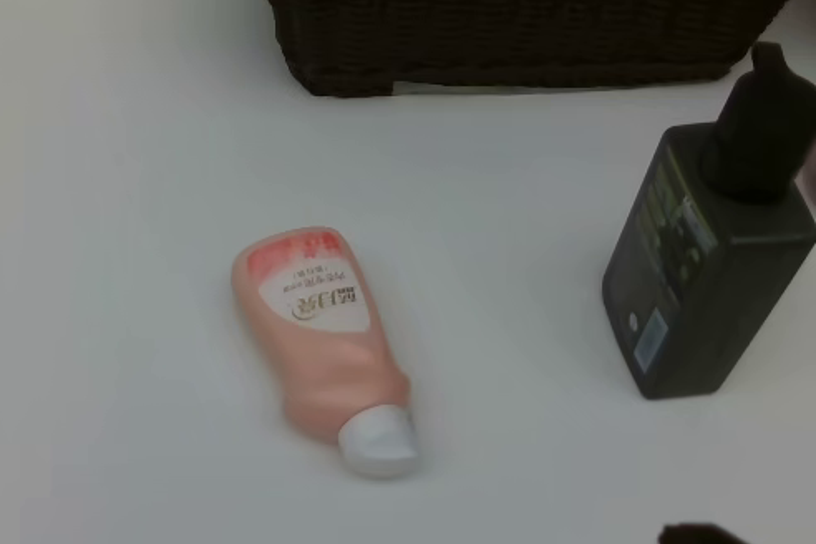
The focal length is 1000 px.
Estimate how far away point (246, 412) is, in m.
0.41
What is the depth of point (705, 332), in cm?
38.0
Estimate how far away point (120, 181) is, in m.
0.49
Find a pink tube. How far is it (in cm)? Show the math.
Position in the image: (322, 345)
Edge pixels: (277, 381), (385, 335)
Apparent size = √((385 − 277)² + (381 − 335)²) = 117 px
Real size ≈ 4.8 cm
Depth = focal length × real size ÷ apparent size = 1000 × 4.8 ÷ 117 = 41.0 cm
